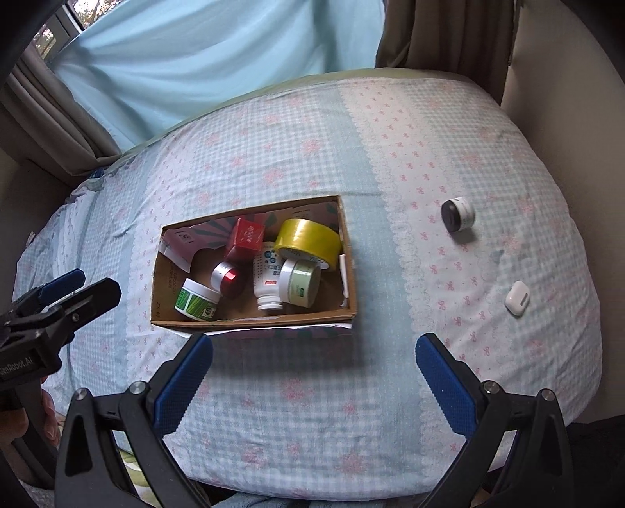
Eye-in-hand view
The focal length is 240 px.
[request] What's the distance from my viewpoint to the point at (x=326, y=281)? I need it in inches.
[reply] 14.6 inches
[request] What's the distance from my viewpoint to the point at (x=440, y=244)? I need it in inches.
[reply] 14.2 inches
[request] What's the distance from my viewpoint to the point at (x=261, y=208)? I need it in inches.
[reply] 13.0 inches
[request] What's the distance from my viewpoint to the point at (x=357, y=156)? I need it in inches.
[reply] 17.2 inches
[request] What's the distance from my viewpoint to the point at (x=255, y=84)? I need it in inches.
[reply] 29.1 inches
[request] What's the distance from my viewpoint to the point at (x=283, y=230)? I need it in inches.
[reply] 12.8 inches
